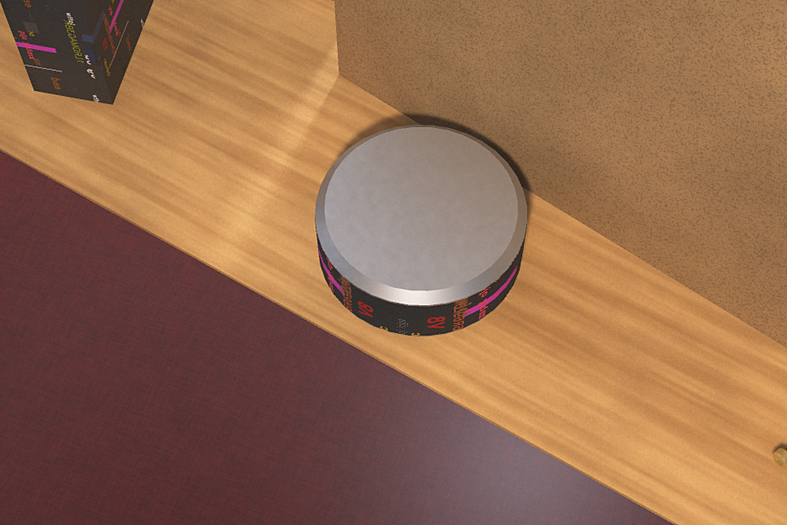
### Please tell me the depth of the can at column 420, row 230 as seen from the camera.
54.1 centimeters.

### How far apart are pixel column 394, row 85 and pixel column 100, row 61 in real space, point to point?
12.7 centimeters.

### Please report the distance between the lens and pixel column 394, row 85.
59.9 centimeters.

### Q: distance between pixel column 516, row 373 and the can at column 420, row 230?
6.9 centimeters.

